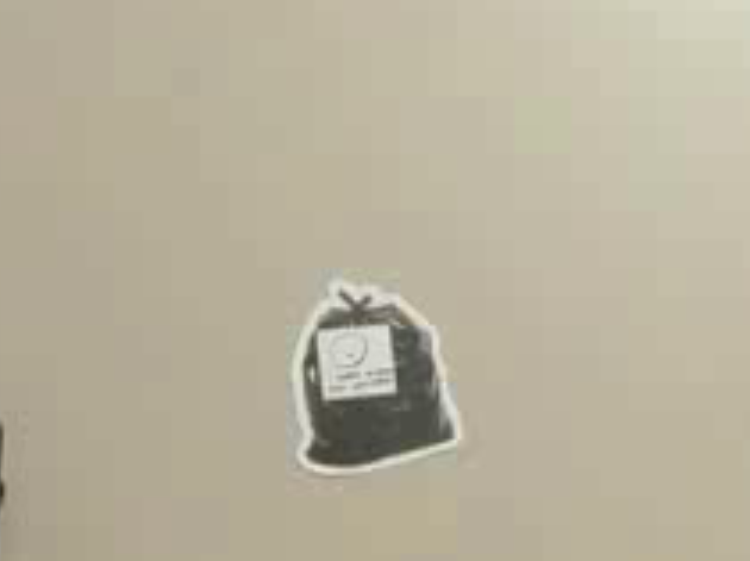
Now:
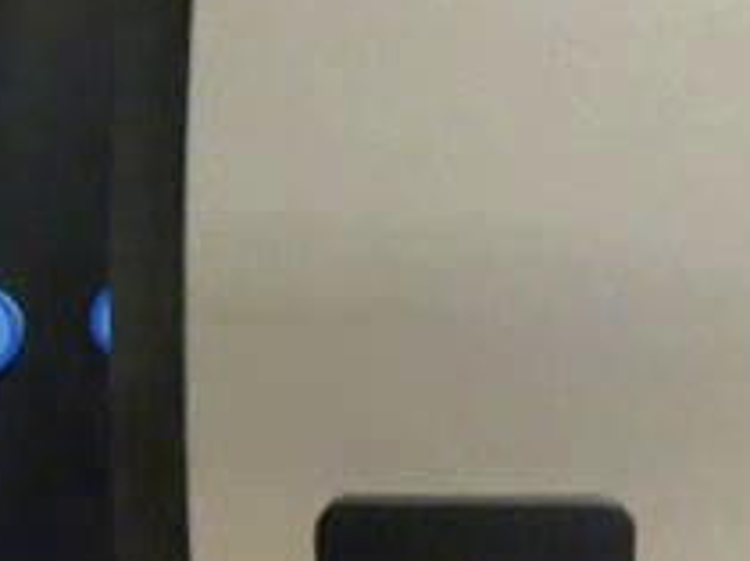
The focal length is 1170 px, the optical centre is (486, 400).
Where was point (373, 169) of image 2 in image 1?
out of view
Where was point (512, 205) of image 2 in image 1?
[7, 305]
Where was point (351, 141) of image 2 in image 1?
out of view
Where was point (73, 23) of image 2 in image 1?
out of view
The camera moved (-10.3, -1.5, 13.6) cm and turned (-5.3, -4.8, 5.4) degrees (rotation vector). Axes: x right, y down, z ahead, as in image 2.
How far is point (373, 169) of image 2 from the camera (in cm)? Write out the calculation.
In image 1: out of view, so can't triangulate
Estimated depth ≈ 14.5 cm
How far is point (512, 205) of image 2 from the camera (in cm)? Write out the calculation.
In image 1: (7, 305)
Lens distortion: too large to triangulate
Estimated depth ≈ 14.6 cm
